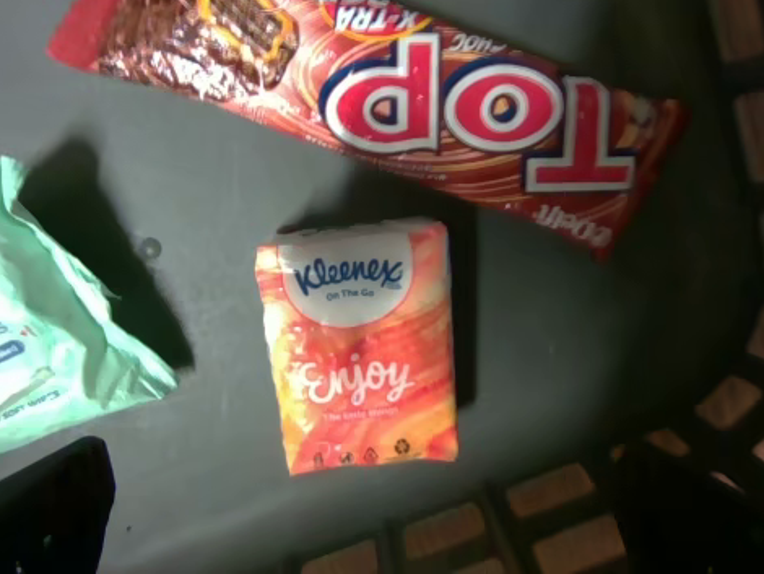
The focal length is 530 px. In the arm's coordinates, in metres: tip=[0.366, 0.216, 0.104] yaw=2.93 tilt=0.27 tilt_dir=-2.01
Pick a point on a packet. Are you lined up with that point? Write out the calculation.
Packet: at (351, 283)
Going straight down, the gripper lands at: (343, 366)
Gap right in the picture ≈ 0.002 m
Gap up in the picture ≈ 0.024 m
Picture right, in the arm's axes = (cos(yaw), sin(yaw)) = (cos(2.93), sin(2.93)) = (-0.978, 0.210)
Picture up, in the arm's axes = (-sin(yaw), cos(yaw)) = (-0.210, -0.978)
Move = gap right × picture right + gap up × picture up = 0.002 × (-0.978, 0.210) + 0.024 × (-0.210, -0.978) = (-0.007, -0.023) m
New position = tip + move = (0.366, 0.216) + (-0.007, -0.023) = (0.359, 0.193) m
Length of the move = √((-0.007)² + (-0.023)²) = 0.024 m
Lined up (within 0.02 m)? 0.024 ≥ 0.02, so no
